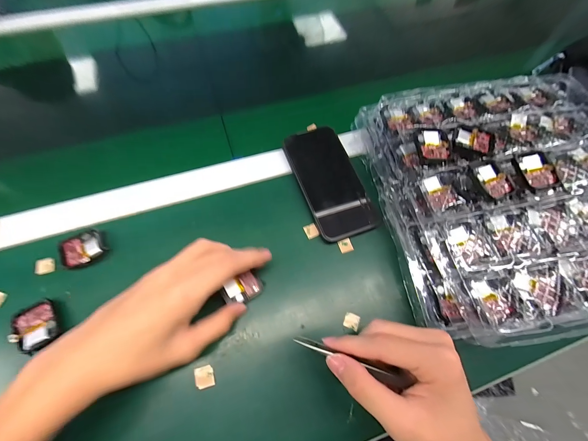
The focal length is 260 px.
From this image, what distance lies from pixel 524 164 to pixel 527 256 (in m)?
0.102

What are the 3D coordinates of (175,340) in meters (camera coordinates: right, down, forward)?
(-0.099, 0.099, 0.215)

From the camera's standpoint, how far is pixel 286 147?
1.156 ft

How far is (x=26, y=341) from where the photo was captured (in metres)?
0.247

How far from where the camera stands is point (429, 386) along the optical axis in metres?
0.192

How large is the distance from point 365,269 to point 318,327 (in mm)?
84

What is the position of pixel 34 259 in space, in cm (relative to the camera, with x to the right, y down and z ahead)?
(-28.9, 4.4, 28.9)

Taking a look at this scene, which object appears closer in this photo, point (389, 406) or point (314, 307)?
point (389, 406)

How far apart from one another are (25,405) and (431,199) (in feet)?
1.206

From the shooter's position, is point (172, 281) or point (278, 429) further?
point (278, 429)

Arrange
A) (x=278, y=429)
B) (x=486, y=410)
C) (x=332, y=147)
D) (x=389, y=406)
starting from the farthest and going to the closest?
(x=486, y=410), (x=332, y=147), (x=278, y=429), (x=389, y=406)

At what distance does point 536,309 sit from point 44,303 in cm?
46.6

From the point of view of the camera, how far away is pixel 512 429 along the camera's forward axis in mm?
805

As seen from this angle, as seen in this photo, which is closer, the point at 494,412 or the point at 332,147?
the point at 332,147

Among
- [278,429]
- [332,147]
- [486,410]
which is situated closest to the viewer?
[278,429]

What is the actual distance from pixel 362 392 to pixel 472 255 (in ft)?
0.508

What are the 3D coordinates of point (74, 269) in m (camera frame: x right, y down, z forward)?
(-0.244, 0.054, 0.288)

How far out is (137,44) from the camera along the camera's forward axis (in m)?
0.704

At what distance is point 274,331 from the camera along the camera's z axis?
0.269 meters

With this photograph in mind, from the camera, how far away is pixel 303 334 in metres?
0.269

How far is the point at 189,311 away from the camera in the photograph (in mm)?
205

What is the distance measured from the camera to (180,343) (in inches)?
8.55

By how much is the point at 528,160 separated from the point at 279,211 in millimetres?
278
